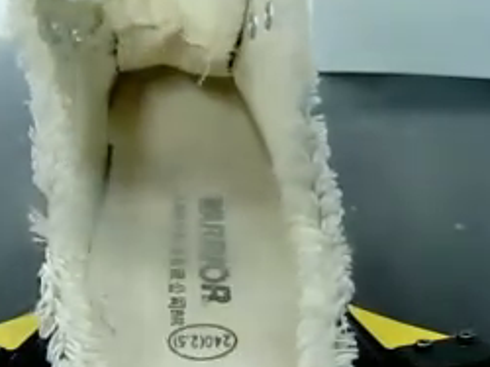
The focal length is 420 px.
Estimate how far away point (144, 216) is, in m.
0.133
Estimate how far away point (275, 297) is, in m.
0.108
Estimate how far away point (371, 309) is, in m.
0.129
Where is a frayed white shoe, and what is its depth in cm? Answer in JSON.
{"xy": [195, 273], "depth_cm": 11.6}
